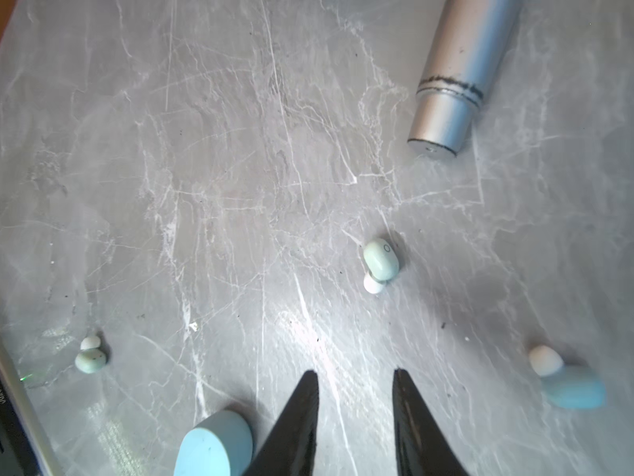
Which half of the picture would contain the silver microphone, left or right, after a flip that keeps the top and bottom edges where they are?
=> Left
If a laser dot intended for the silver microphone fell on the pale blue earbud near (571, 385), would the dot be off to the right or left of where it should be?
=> Right
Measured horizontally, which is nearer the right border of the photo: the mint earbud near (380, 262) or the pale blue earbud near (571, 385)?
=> The pale blue earbud
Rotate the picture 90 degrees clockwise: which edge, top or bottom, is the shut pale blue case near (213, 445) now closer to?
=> Top
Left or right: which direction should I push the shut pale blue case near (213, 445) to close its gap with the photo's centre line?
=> Right
